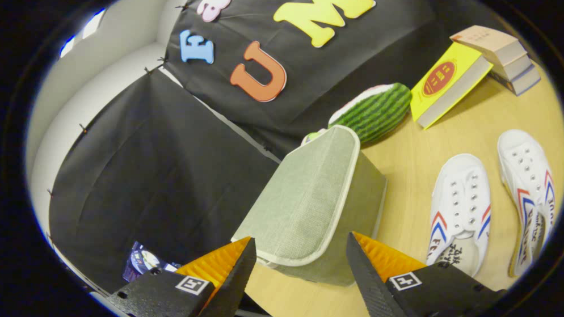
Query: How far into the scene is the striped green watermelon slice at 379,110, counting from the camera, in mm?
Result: 421 millimeters
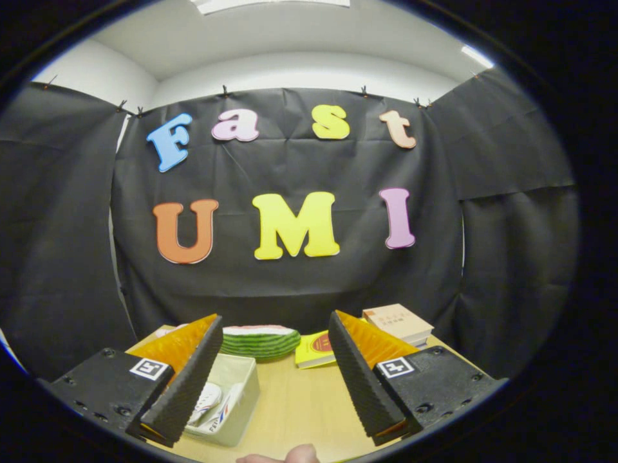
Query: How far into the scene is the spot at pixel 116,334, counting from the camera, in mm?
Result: 578 millimeters
